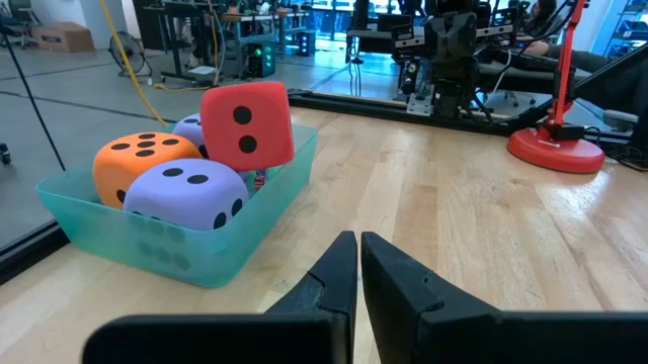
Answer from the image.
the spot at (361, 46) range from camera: 1116mm
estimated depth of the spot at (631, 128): 660mm
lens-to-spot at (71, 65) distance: 4673mm
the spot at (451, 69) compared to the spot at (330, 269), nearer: the spot at (330, 269)
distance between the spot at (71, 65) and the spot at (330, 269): 6149mm
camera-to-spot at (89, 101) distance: 3321mm
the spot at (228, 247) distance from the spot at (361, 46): 1023mm
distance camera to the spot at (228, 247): 262mm
